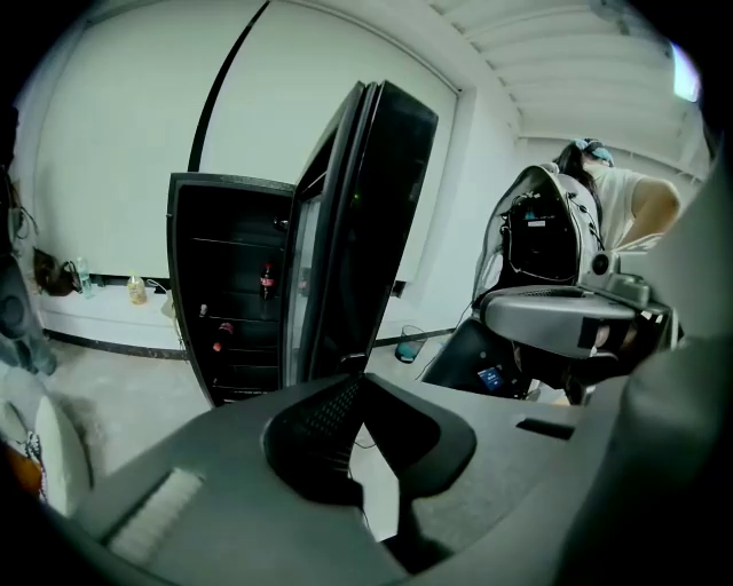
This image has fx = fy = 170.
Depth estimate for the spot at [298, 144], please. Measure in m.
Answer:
The depth is 0.793 metres.
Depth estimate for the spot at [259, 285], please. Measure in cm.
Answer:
Roughly 68.4 centimetres.
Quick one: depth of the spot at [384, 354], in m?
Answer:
1.444 metres.
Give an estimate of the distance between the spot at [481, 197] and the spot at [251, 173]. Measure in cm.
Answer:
About 177.8 centimetres.
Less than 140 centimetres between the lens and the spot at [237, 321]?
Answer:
Yes
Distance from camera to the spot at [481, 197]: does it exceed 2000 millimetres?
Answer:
No
